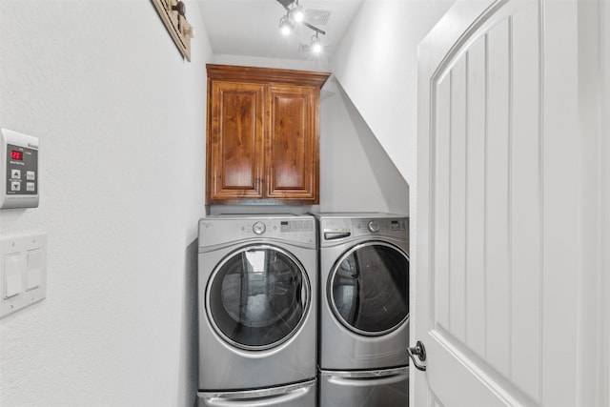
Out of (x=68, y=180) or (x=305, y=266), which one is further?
(x=305, y=266)

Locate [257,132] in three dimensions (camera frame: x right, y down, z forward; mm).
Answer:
(-357, -534, 2381)

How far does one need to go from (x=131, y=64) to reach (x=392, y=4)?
1.26 m

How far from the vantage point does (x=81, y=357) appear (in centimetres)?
69

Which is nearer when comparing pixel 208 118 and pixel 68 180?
pixel 68 180

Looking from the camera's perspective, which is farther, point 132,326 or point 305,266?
point 305,266

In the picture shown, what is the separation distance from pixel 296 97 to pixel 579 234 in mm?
2195

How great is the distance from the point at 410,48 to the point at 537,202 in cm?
102

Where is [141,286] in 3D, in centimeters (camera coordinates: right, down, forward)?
(-53, 27, 103)

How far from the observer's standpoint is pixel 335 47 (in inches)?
99.4

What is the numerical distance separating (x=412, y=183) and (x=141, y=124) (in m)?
1.04

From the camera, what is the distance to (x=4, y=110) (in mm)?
478

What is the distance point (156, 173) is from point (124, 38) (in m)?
0.46

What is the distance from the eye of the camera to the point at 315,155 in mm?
2471

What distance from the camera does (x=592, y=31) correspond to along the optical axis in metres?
0.46

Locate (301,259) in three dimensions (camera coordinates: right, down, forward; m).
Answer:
(-0.02, 0.33, 1.83)

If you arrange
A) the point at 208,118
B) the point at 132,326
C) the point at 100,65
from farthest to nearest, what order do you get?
1. the point at 208,118
2. the point at 132,326
3. the point at 100,65

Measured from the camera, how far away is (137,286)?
3.26 ft

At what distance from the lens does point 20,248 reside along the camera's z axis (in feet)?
1.65

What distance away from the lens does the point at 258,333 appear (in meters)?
1.78

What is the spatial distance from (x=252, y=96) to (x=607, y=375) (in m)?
2.36

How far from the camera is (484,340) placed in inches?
29.0

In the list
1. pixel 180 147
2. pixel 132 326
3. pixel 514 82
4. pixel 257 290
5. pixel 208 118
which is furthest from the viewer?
pixel 208 118
